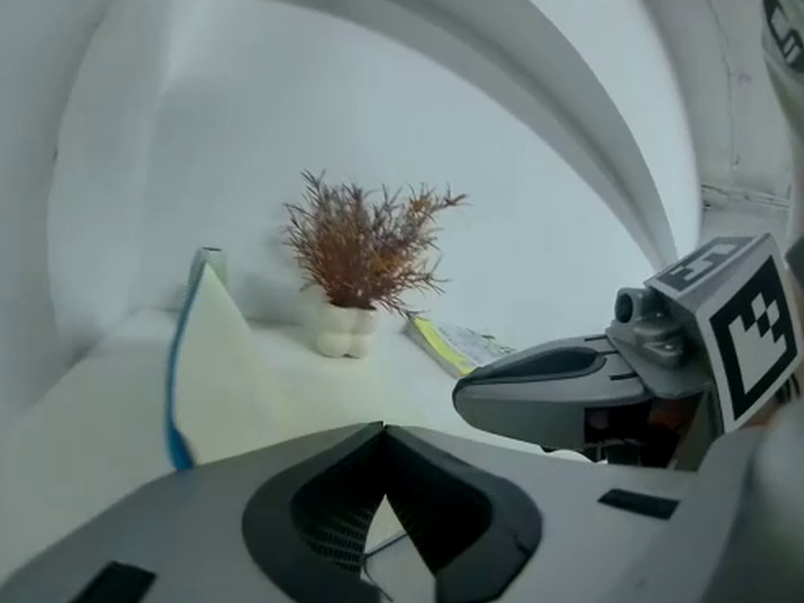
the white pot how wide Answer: 8.9 centimetres.
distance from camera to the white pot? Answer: 34.9 centimetres.
